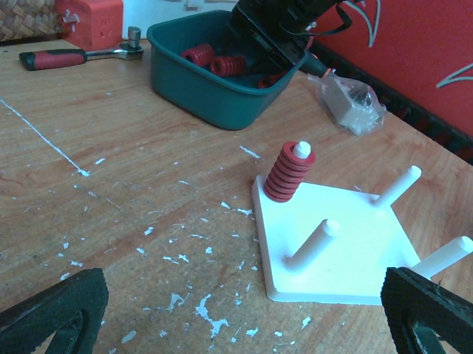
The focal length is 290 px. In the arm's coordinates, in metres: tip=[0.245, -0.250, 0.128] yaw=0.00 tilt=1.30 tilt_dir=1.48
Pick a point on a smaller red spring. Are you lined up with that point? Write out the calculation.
Smaller red spring: at (290, 169)
Spot straight below the gripper: below the picture
Error right in the picture ≈ 0.059 m
Error up in the picture ≈ 0.140 m
Picture right, in the arm's axes = (cos(yaw), sin(yaw)) = (cos(0.00), sin(0.00)) = (1.000, 0.000)
Picture up, in the arm's axes = (-sin(yaw), cos(yaw)) = (0.000, 1.000)
Move = error right × picture right + error up × picture up = 0.059 × (1.000, 0.000) + 0.140 × (0.000, 1.000) = (0.059, 0.140) m
Goal = tip + move = (0.245, -0.250) + (0.059, 0.140) = (0.304, -0.110) m
Distance to move = √(0.059² + 0.140²) = 0.152 m
Lined up (within 0.02 m)? 0.152 ≥ 0.02, so no
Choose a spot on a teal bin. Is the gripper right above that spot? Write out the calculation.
Teal bin: at (229, 103)
Spot straight below the gripper: below the picture
Error right in the picture ≈ 0.003 m
Error up in the picture ≈ 0.237 m
Picture right, in the arm's axes = (cos(yaw), sin(yaw)) = (cos(0.00), sin(0.00)) = (1.000, 0.000)
Picture up, in the arm's axes = (-sin(yaw), cos(yaw)) = (0.000, 1.000)
Move = error right × picture right + error up × picture up = 0.003 × (1.000, 0.000) + 0.237 × (0.000, 1.000) = (0.003, 0.237) m
Goal = tip + move = (0.245, -0.250) + (0.003, 0.237) = (0.248, -0.013) m
Distance to move = √(0.003² + 0.237²) = 0.237 m
Lined up (within 0.02 m)? 0.237 ≥ 0.02, so no
